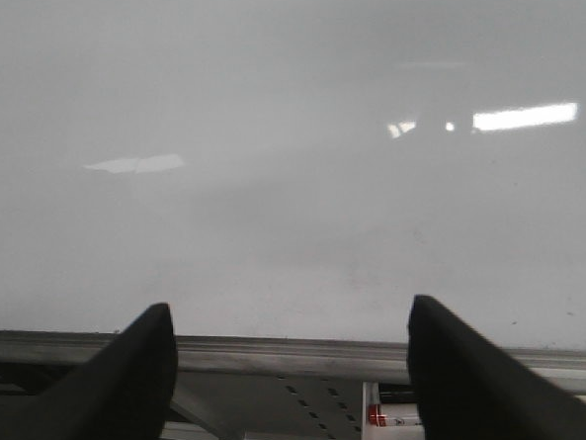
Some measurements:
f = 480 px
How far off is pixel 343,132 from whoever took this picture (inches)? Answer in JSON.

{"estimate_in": 8}

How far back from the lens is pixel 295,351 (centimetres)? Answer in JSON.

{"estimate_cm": 25}

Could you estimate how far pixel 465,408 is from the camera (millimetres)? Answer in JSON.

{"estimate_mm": 87}

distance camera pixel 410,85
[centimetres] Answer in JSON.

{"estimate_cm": 20}

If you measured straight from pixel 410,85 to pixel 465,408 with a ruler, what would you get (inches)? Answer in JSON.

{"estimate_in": 6}

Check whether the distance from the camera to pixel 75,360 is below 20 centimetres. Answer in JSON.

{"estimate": false}

